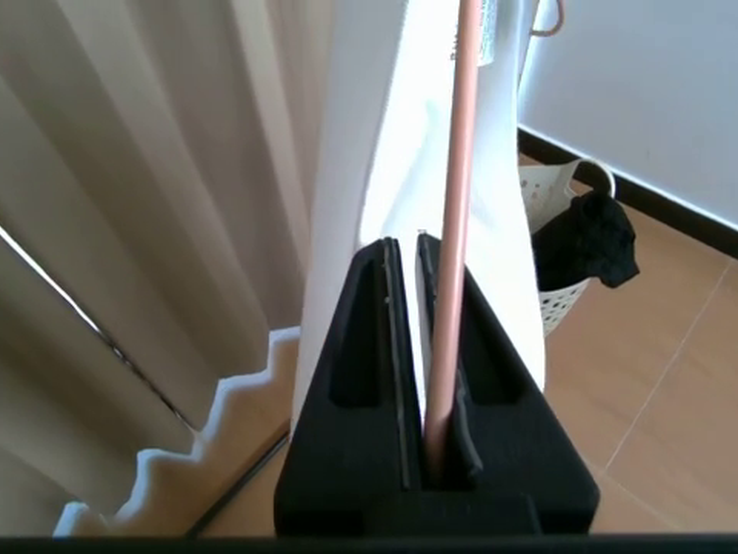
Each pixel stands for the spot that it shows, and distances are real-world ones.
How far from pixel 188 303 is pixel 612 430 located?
38.98 inches

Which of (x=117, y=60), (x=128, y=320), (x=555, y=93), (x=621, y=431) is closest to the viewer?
(x=117, y=60)

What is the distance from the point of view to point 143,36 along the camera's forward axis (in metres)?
0.628

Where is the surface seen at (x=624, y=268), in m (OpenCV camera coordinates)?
(0.550, -0.019, 1.073)

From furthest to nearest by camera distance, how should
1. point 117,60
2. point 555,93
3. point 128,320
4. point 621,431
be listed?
point 555,93
point 621,431
point 128,320
point 117,60

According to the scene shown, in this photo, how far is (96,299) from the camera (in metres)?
0.811

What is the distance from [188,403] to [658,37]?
1.437 metres

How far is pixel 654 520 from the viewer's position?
1042 mm

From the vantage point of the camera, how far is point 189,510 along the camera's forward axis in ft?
3.664

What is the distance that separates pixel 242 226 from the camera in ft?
3.164

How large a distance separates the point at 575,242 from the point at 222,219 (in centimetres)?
72.8

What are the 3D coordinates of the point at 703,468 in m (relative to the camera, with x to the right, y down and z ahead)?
(0.740, 0.424, 1.098)

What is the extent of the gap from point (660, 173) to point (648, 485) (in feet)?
2.883

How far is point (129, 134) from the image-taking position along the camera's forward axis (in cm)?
69.7

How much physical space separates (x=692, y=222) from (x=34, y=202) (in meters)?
1.601

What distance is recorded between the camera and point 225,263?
99.1cm

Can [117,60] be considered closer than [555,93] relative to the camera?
Yes

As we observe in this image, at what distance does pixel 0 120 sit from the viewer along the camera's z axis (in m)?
0.577

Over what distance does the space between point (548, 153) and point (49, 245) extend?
1.461 meters

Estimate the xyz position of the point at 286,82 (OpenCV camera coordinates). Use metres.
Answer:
(-0.138, -0.325, 0.832)

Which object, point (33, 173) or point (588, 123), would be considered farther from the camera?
point (588, 123)

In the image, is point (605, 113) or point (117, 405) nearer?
point (117, 405)

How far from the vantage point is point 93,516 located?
1.111 metres
